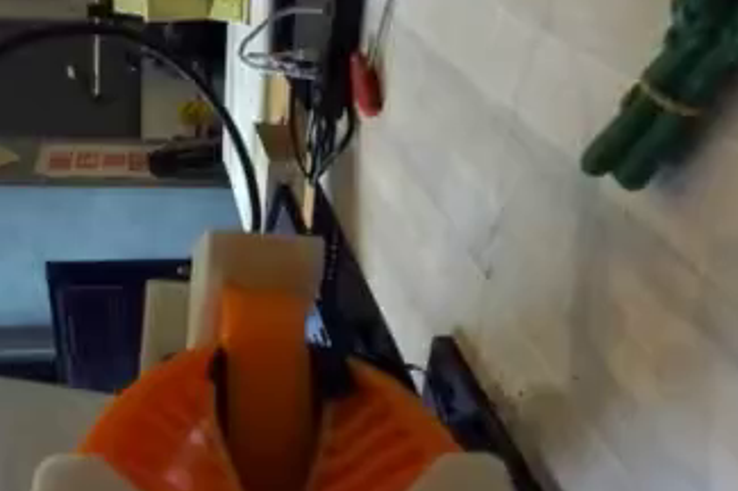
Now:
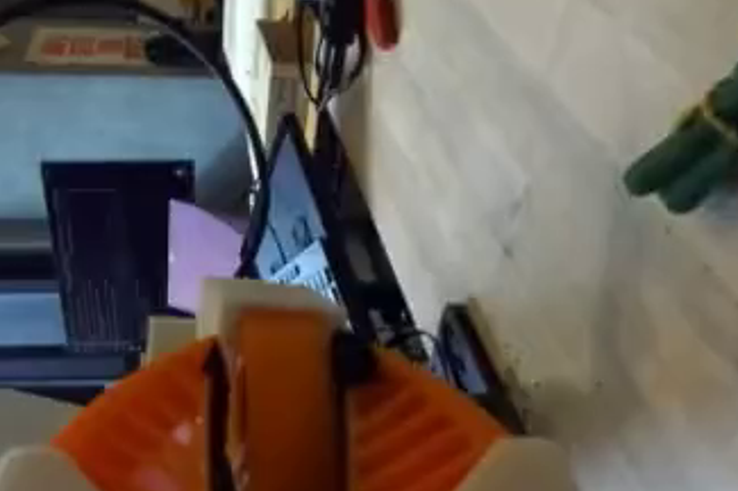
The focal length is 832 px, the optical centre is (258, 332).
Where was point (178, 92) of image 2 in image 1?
[178, 200]
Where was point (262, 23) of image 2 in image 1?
[259, 126]
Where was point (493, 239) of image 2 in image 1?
[474, 265]
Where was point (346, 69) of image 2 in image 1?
[336, 140]
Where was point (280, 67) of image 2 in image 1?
[276, 163]
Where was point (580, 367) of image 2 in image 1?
[559, 366]
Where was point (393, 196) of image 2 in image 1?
[383, 249]
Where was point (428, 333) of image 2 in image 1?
[417, 366]
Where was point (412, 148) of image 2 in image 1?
[397, 202]
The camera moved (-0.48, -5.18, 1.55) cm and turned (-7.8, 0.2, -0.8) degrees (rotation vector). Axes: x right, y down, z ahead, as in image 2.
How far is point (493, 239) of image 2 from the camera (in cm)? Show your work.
Match in image 1: (474, 265)
Lens distortion: small
With the camera's turn undone = (474, 265) rotated by (7.8, -0.2, 0.8) degrees = (477, 152)
Disparity in y = 152 − 239 = -87 px
Pixels from centre = 152 − 332 = -180 px
Depth = (focal length × move down − pixels from centre × move ahead) ÷ disparity = (832 × (-5.18) − (-180) × 1.55) ÷ (-87) = (-4309.76 − (-279)) ÷ (-87) = -4030.76 ÷ (-87) = 46.3 cm
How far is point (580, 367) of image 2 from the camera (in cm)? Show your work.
Match in image 1: (559, 366)
Lens distortion: small
With the camera's turn undone = (559, 366) rotated by (7.8, -0.2, 0.8) degrees = (557, 257)
Disparity in y = 257 − 367 = -110 px
Pixels from centre = 257 − 332 = -75 px
Depth = (focal length × move down − pixels from centre × move ahead) ÷ disparity = (832 × (-5.18) − (-75) × 1.55) ÷ (-110) = (-4309.76 − (-116.25)) ÷ (-110) = -4193.51 ÷ (-110) = 38.1 cm
